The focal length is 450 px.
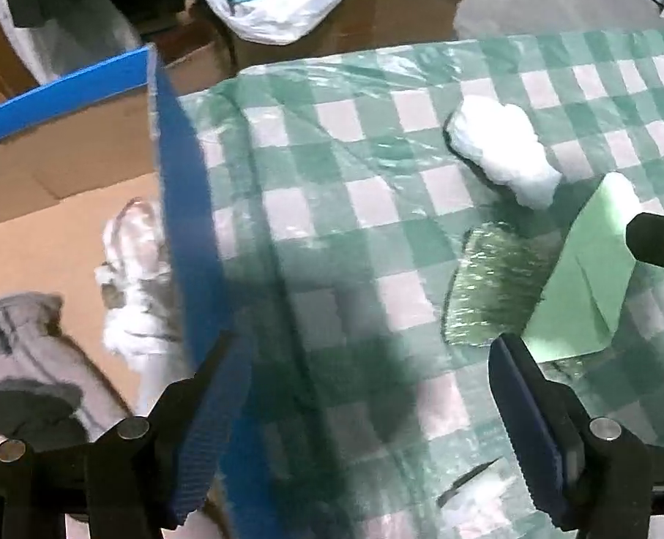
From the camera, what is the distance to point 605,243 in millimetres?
297

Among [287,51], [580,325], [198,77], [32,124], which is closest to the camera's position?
[32,124]

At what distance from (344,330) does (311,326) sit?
0.020 metres

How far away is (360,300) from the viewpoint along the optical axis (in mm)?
272

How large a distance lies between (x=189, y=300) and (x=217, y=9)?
40.7 cm

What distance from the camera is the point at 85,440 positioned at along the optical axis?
0.214 m

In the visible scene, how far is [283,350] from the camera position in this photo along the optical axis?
25.8cm

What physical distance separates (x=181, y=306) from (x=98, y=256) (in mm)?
171

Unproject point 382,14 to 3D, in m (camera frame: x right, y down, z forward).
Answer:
(0.063, -0.335, 0.520)

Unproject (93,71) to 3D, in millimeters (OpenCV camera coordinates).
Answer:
(-131, -102, 200)

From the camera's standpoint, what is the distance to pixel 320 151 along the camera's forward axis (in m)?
0.303

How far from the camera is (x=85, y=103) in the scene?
0.718 feet

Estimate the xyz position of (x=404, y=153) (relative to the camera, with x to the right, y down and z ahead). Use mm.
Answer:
(52, -83, 311)

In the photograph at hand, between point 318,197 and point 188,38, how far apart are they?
1.679 feet

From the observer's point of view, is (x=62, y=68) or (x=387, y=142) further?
(x=62, y=68)

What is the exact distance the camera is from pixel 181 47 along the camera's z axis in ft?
2.050

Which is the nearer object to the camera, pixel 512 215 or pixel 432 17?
pixel 512 215

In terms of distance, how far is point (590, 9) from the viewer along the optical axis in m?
0.881

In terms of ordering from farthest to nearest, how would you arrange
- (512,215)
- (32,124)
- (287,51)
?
(287,51) > (512,215) > (32,124)

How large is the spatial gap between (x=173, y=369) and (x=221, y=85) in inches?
8.33

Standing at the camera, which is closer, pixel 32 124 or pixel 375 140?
pixel 32 124

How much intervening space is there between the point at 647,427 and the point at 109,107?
40.3 cm

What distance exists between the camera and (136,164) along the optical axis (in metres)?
0.289
